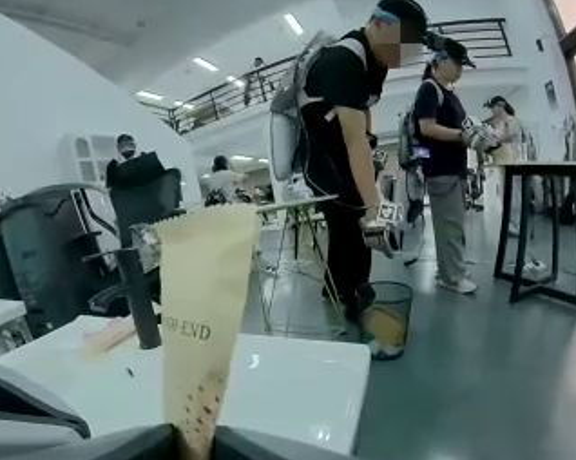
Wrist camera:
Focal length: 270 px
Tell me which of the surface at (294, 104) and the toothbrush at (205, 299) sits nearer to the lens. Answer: the toothbrush at (205, 299)
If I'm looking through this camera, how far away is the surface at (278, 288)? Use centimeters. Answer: 213.6 cm
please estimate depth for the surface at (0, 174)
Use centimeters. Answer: 163.6 cm
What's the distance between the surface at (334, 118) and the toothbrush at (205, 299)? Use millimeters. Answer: 1215 mm
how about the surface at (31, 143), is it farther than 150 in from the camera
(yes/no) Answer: no
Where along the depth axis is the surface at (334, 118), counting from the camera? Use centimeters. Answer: 117.9 cm
